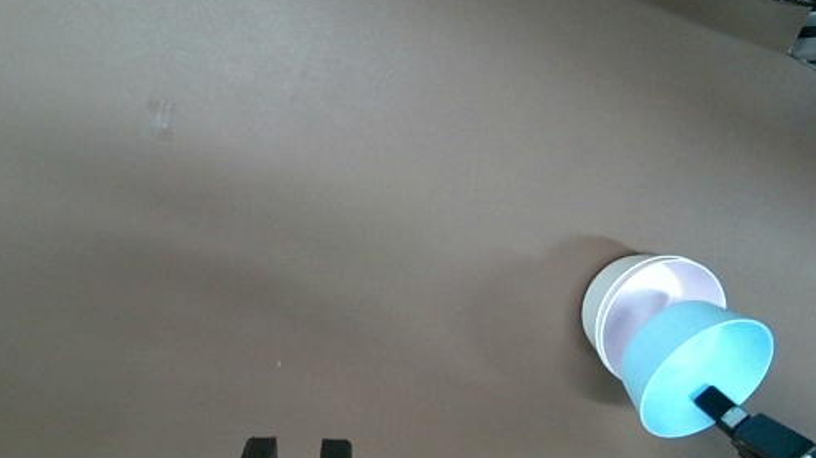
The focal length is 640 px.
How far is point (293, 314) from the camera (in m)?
0.536
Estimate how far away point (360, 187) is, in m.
0.522
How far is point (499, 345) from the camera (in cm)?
57.6
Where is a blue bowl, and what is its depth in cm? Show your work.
Location: (692, 347)
Endpoints: (636, 405), (750, 319)
Size in pixels = sqrt((750 - 636)**2 + (405 - 319)**2) = 143 px
Actual size ~ 10.7 cm
Depth = focal length * actual size / size in pixels = 640 * 10.7 / 143 = 47.9 cm
